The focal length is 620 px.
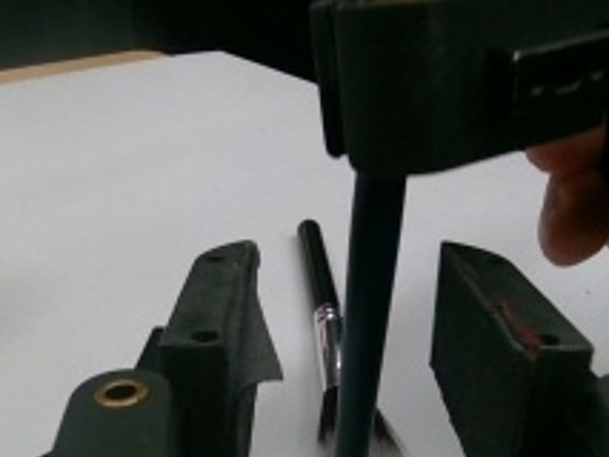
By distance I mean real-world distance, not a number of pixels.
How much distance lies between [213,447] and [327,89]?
52mm

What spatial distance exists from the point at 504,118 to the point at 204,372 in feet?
0.171

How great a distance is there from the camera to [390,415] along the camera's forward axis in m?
0.212

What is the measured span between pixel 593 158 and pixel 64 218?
245 mm

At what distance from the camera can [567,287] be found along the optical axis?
300 mm

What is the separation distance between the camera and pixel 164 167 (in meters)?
0.368

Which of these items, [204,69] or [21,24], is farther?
[21,24]

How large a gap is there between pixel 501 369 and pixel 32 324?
202 millimetres

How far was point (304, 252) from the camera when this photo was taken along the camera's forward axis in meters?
0.287

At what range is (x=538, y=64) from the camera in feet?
0.273

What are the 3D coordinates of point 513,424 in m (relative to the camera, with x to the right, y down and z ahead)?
(0.024, 0.023, 0.072)

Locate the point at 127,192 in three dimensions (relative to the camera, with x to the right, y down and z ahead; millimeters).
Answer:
(-96, -19, 335)

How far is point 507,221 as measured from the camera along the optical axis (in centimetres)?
35.7

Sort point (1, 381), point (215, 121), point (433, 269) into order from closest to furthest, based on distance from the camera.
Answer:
point (1, 381) < point (433, 269) < point (215, 121)

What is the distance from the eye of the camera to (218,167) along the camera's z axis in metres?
0.377

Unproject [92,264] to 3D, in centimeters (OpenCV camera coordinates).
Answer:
(-9.4, 1.6, 27.1)

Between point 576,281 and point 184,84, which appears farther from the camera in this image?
point 184,84

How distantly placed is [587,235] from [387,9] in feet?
0.273

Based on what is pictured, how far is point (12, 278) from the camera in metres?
0.254

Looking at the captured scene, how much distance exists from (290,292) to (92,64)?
0.426 metres

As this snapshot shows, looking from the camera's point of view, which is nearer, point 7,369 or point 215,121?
point 7,369

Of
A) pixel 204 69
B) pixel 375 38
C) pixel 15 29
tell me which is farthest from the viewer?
pixel 15 29

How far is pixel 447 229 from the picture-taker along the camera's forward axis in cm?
34.1
